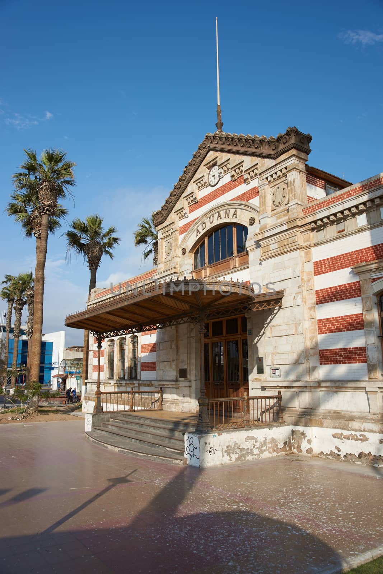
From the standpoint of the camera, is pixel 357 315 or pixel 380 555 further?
pixel 357 315

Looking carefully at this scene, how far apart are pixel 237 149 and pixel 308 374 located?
766cm

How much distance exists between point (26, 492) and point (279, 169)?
32.8ft

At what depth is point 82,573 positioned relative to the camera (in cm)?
404

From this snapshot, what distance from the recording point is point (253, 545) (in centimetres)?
468

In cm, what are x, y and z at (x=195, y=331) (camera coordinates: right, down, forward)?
(15, 158, 1455)

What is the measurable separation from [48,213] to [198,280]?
14.8 metres

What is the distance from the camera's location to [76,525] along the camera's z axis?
17.3 feet

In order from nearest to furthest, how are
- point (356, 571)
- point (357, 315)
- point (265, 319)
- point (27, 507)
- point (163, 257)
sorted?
point (356, 571) → point (27, 507) → point (357, 315) → point (265, 319) → point (163, 257)

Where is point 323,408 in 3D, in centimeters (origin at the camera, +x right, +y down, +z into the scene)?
(311, 286, 970)

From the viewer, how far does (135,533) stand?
16.5ft

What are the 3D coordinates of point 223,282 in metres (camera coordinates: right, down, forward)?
(0.76, -0.11, 9.75)

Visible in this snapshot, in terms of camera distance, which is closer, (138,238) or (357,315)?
(357,315)

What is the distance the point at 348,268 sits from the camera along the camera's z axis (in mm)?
9688

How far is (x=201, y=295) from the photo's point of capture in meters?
9.79

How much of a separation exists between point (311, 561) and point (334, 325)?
246 inches

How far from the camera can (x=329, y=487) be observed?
7055 millimetres

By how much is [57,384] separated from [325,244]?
5606cm

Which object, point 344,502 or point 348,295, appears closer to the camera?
point 344,502

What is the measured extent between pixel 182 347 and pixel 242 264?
4.08m

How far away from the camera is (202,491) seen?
268 inches

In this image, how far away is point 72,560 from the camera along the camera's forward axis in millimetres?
4316

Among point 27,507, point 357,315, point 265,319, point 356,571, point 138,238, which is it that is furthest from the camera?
point 138,238
